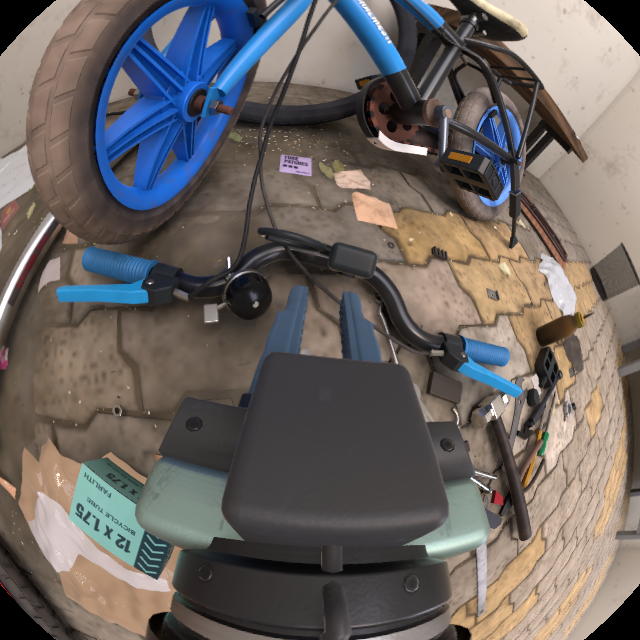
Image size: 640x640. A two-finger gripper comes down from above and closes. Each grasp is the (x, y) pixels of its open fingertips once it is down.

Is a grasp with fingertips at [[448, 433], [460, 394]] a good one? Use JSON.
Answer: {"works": false, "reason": "slips"}

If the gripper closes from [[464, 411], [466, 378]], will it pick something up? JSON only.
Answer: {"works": false, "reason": "misses"}

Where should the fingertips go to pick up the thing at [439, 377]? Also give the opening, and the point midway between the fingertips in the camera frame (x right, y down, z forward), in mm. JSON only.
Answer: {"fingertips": [[439, 408], [445, 369]], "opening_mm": 50, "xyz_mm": [147, 82, 267]}

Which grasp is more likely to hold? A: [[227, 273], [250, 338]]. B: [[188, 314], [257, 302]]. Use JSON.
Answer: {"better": "A", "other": "finger_hits_object"}

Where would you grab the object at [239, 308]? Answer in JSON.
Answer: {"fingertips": [[196, 298], [280, 306]]}

